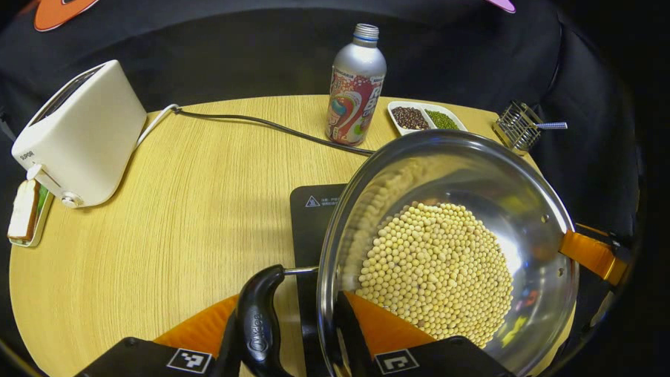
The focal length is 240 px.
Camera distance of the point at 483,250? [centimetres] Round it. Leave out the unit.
21
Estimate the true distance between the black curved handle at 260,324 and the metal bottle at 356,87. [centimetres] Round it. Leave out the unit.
26
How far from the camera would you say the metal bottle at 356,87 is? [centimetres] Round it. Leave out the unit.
25
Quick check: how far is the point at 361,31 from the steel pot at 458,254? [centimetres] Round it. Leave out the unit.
28
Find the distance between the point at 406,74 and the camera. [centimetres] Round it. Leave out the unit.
49
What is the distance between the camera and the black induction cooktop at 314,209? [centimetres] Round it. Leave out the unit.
23
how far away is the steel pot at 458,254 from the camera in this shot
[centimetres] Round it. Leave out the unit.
20
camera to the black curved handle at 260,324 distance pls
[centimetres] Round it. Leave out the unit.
10
